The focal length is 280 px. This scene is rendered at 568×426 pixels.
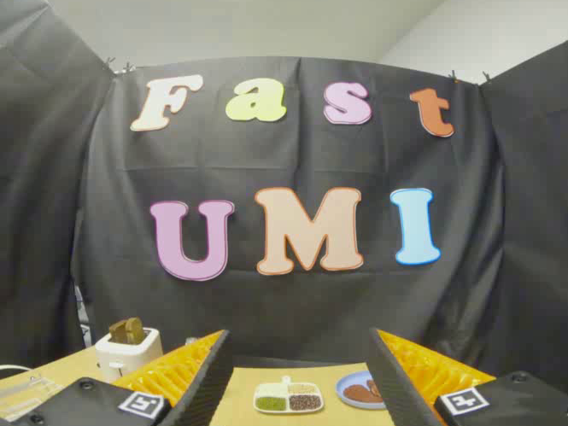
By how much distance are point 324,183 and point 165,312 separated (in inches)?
29.89

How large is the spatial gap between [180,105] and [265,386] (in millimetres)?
1160

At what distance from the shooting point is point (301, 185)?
37.66 inches

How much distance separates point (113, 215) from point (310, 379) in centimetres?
91.4

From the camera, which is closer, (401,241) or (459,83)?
(401,241)

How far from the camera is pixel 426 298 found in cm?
80.4

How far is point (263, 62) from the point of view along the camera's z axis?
1.083m

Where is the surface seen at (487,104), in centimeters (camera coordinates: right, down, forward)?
(95.9, -62.2, 98.5)

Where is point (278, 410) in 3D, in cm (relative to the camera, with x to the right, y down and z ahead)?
(-2.3, 49.1, 46.4)

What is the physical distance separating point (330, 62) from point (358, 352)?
135.0cm

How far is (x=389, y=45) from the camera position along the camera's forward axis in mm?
1825

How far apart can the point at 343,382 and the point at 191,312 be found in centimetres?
55.5

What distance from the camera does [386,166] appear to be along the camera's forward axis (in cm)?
96.5

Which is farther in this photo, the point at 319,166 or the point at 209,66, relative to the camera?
the point at 209,66

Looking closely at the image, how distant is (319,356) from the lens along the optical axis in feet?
2.655

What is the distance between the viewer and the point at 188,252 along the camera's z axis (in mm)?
903

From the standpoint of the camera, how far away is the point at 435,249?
86.4cm

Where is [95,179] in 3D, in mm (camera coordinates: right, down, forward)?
(-755, -159, 923)

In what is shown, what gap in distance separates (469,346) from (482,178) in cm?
74.2

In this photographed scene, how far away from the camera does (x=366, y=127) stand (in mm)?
1005

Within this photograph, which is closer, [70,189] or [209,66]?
[70,189]
